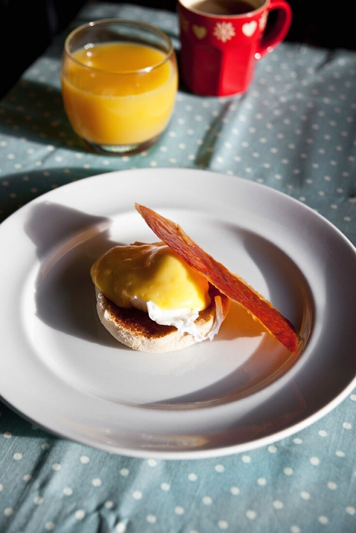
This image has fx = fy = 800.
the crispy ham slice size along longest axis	13.5 cm
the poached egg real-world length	8.9 cm
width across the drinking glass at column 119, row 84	9.2 cm
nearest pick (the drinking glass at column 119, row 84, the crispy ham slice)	the crispy ham slice
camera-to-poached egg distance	51.2 cm
